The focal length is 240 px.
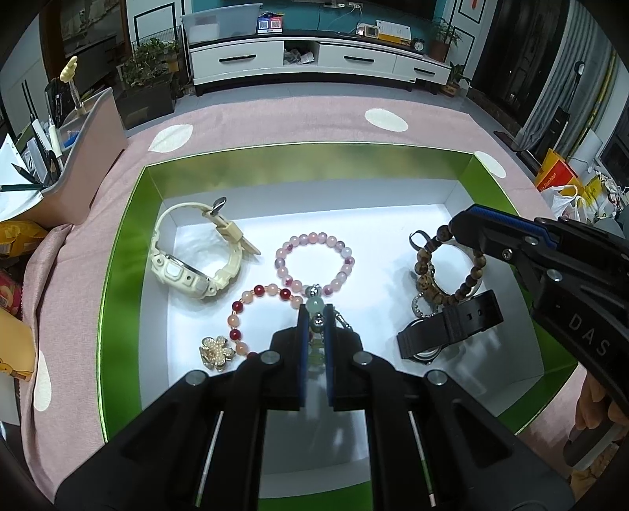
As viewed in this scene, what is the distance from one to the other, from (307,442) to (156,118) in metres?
1.70

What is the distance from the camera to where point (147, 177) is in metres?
0.13

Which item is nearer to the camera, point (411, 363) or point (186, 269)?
point (186, 269)

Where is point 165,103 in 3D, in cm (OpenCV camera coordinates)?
(-91.0, -89.3, 106.8)

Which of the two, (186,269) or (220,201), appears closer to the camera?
(186,269)

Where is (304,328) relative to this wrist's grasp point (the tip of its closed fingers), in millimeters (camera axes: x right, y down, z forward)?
(-4, -1, -32)

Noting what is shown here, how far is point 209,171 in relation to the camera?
149 millimetres

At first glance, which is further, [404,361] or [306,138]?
[306,138]

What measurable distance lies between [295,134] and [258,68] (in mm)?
1431

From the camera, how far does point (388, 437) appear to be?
45 millimetres

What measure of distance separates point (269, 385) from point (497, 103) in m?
3.01

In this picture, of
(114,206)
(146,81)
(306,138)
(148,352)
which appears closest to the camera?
(148,352)

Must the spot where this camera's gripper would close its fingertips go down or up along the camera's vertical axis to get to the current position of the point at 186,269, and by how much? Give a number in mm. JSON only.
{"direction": "up", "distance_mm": 23}

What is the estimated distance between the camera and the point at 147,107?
1028 mm

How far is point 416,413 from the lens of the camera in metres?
0.06

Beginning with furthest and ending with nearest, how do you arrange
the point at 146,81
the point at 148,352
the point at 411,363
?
the point at 146,81 → the point at 411,363 → the point at 148,352

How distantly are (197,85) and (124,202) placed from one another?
5.062 ft

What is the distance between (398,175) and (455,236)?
0.09 metres

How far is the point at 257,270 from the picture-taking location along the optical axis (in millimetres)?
176

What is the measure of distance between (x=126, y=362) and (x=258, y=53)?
167.4 cm

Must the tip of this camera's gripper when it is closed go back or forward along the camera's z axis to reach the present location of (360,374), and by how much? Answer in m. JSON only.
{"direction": "back", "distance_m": 0.058}

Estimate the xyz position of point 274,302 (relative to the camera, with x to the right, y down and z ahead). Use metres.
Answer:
(-0.028, 0.037, 0.164)

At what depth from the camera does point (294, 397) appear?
0.217 ft

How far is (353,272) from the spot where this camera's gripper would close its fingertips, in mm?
62

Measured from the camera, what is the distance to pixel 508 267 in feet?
0.50

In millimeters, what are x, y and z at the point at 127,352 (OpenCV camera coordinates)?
(-98, 54, 90)

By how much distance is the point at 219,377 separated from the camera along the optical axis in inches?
2.80
